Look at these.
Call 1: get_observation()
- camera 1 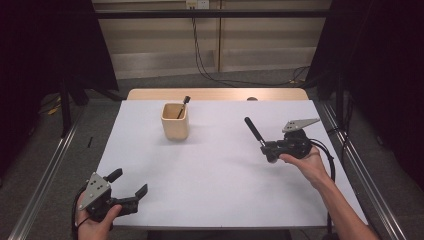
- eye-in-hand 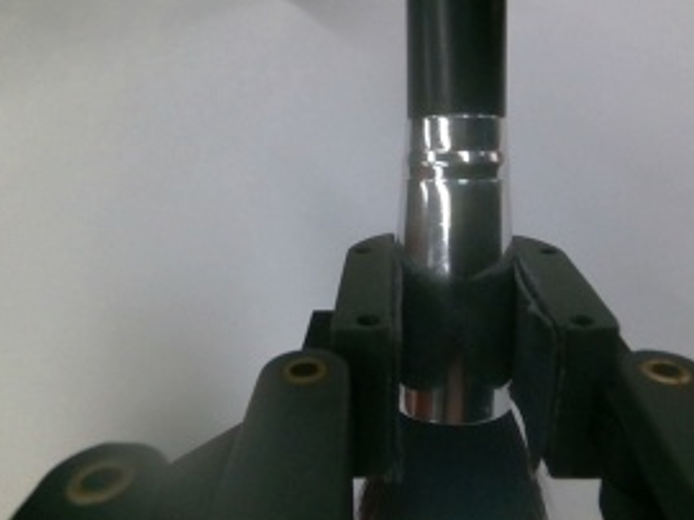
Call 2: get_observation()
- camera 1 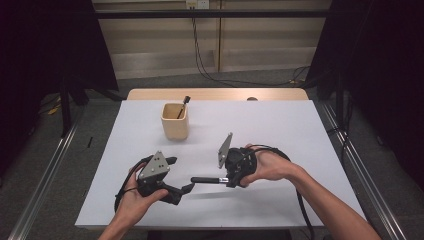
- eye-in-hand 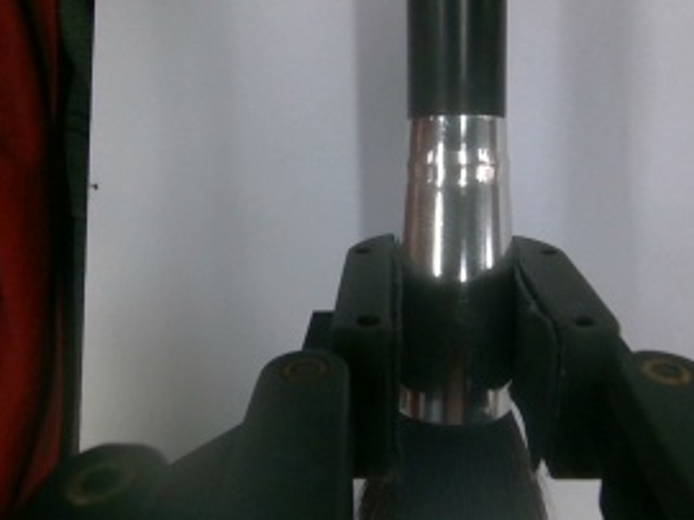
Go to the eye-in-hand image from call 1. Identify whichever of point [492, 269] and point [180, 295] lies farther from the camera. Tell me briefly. Point [180, 295] is the more distant one.
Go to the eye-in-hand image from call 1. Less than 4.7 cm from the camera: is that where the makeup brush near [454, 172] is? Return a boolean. false
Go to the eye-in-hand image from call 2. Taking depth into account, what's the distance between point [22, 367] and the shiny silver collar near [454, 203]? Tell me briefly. Roughly 21.5 cm.
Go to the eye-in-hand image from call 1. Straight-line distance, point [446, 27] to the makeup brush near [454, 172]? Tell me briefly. My estimate is 1.8 cm.
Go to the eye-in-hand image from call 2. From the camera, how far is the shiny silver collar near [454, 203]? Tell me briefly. Maybe 7.4 cm.
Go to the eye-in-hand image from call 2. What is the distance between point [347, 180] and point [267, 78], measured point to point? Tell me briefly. I get 3.8 cm.
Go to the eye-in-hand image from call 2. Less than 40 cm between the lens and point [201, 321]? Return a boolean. true
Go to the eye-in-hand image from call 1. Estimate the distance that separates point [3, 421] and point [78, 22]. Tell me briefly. About 24.5 cm.
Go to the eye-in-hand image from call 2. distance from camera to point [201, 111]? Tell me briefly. Roughly 16.6 cm.
